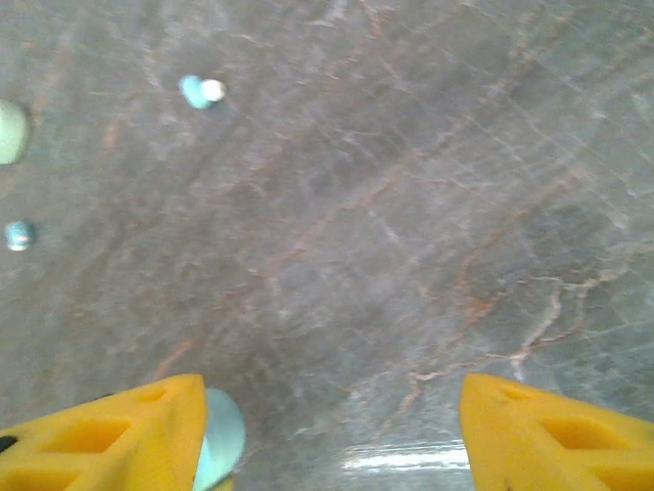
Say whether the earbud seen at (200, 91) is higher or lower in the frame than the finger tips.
In the frame, the earbud seen at (200, 91) appears higher than the finger tips.
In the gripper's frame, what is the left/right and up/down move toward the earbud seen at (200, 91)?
Move the gripper 7.9 centimeters to the left and 4.9 centimeters up.
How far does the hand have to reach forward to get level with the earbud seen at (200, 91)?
Around 18.5 centimeters forward.
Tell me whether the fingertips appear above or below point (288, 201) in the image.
The fingertips appear below point (288, 201) in the image.
